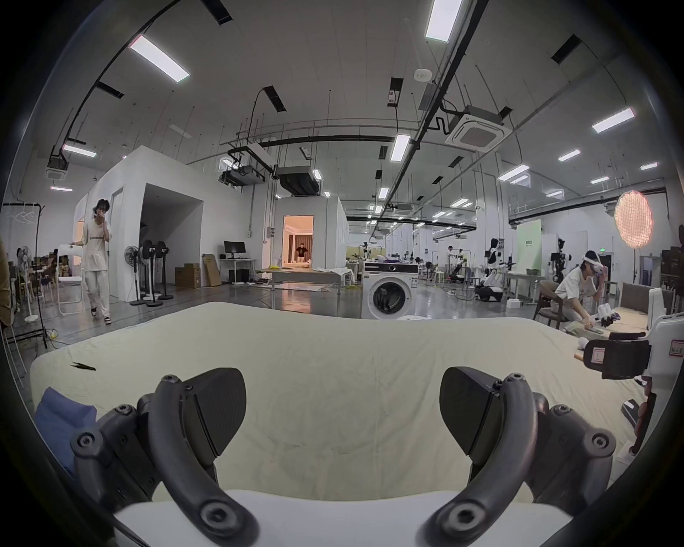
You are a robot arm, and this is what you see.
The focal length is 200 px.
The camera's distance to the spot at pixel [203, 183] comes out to 4.3 m.
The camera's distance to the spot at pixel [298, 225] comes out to 7.5 m.
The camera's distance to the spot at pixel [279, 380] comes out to 0.4 m.
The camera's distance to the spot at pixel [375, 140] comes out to 4.0 m.
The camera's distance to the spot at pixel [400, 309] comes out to 2.1 m.
